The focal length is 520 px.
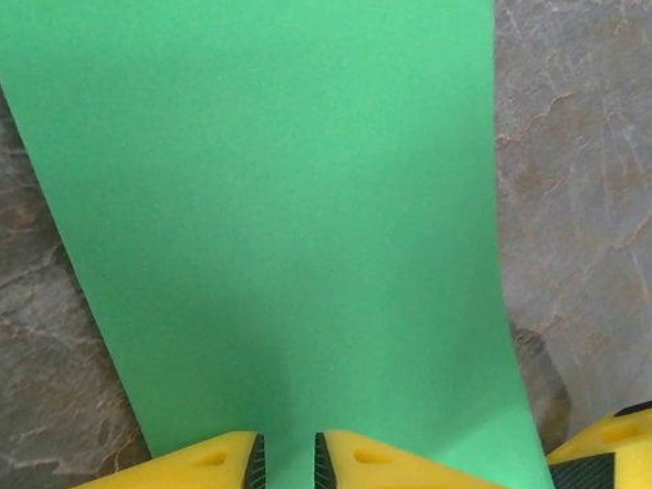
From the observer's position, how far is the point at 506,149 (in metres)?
0.136

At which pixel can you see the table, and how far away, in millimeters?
[619, 143], 170 millimeters

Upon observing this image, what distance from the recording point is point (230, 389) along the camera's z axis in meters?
0.089

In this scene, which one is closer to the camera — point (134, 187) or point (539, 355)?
point (134, 187)

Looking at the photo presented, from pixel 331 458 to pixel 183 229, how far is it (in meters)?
0.042

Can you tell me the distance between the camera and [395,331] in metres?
0.112

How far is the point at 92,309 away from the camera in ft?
0.251

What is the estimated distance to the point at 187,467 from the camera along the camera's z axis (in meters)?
0.072

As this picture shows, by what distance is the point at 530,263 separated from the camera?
14.5 centimetres

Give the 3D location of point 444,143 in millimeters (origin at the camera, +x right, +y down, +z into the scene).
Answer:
(26, -22, 119)

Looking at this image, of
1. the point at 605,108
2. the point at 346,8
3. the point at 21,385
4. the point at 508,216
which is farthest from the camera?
the point at 605,108

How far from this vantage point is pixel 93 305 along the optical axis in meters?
0.076

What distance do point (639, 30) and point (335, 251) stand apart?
0.452 ft

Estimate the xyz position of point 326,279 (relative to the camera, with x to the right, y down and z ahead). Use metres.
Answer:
(0.000, 0.007, 0.100)

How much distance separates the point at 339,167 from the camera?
100 mm

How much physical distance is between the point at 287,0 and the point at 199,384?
6.9 centimetres

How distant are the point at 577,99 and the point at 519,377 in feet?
0.264

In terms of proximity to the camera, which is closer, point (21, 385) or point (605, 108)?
point (21, 385)
